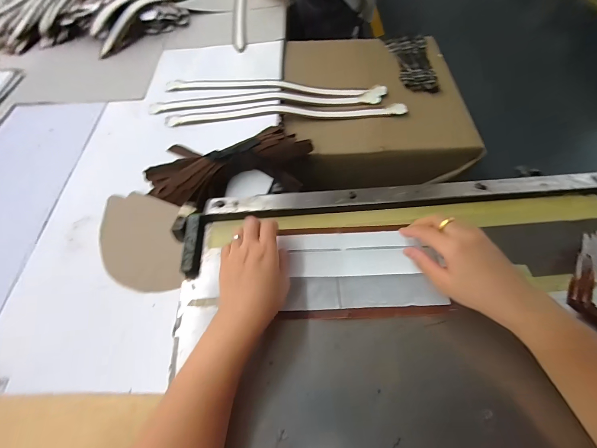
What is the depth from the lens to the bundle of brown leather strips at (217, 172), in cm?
57.9
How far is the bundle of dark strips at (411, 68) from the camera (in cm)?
78.3
